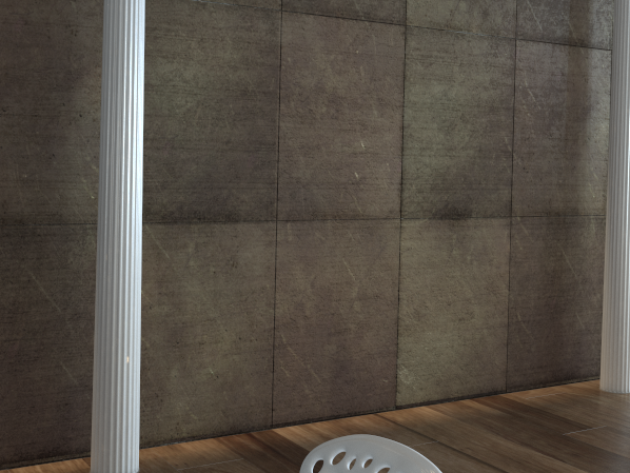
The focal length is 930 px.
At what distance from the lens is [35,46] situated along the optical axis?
12.8 feet

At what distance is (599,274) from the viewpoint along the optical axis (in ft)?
18.4

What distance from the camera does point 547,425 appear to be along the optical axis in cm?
468

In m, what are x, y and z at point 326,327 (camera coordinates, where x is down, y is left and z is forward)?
(0.45, -0.06, 4.69)

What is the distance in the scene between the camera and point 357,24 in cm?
463

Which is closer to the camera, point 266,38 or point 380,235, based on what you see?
point 266,38

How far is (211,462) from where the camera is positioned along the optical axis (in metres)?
4.09

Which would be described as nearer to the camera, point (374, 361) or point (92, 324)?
point (92, 324)

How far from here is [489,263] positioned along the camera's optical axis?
16.9ft

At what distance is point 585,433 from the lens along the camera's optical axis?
14.9ft

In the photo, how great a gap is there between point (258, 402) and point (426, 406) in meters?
0.99

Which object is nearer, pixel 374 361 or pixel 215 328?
pixel 215 328

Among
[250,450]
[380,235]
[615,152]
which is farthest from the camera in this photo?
[615,152]

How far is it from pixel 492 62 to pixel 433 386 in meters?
1.79

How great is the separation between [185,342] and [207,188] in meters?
0.71

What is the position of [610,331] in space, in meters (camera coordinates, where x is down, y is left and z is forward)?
(0.55, -1.70, 5.33)

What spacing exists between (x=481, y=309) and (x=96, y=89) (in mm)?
2409

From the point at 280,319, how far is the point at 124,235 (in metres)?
1.03

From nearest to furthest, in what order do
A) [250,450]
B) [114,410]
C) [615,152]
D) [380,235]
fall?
1. [114,410]
2. [250,450]
3. [380,235]
4. [615,152]

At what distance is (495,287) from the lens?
5.20 metres

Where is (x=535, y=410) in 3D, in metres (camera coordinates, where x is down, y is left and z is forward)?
(0.92, -1.17, 4.95)

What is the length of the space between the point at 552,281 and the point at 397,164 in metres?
1.30

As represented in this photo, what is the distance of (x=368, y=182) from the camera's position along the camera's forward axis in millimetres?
4730
